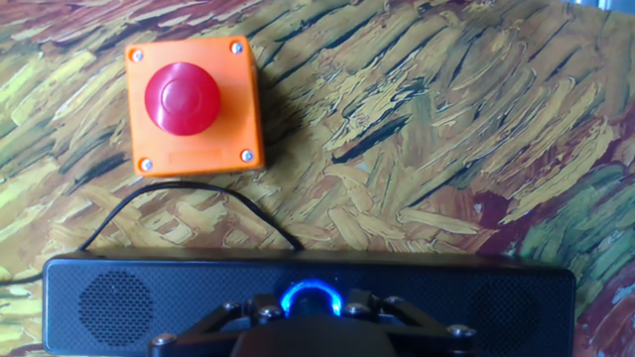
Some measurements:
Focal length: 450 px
Input: How wide do my fingers need to spread to hold the red button? In centimetres, please.
Output: 3.9 centimeters wide.
Input: From the camera, how far is the speaker? In centimetres, please.
Output: About 26.8 centimeters from the camera.
Input: i need the depth for the red button
In centimetres, please.
Output: Depth: 23.8 centimeters.
Input: I'd like to know the distance between the red button located at x=182, y=89 and the speaker located at x=129, y=294. In centimetres, please.
Output: approx 12.6 centimeters
